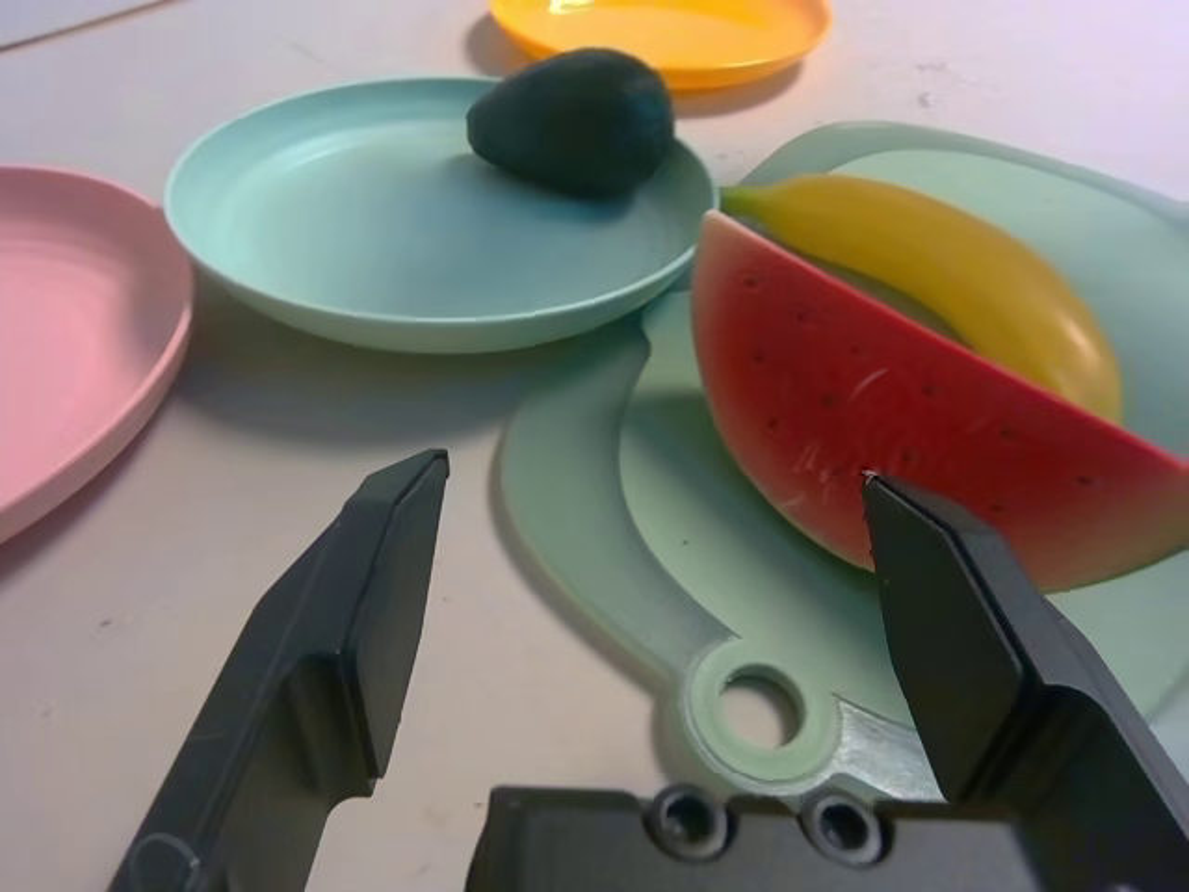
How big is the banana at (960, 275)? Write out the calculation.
Real size ≈ 12.5 cm
Edge pixels: (789, 179), (1115, 362)
Size in pixels = √((1115 - 789)² + (362 - 179)²) = 374 px
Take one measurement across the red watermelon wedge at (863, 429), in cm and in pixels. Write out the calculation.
Real size ≈ 10.4 cm
Edge pixels: (694, 339), (1129, 571)
Size in pixels = √((1129 - 694)² + (571 - 339)²) = 493 px
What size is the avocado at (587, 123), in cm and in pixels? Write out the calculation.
Real size ≈ 8.5 cm
Edge pixels: (467, 123), (673, 123)
Size in pixels = 673 - 467 = 206 px
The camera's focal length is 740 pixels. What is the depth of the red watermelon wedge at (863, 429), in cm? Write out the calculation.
Distance from the camera = focal length · real size / size in pixels = 740 · 10.4 / 493 = 15.6 cm
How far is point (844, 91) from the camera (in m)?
0.384
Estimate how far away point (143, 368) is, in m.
0.218
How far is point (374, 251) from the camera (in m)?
0.263
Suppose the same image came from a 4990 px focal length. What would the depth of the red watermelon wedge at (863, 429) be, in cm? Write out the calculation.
Distance from the camera = focal length · real size / size in pixels = 4990 · 10.4 / 493 = 105.3 cm
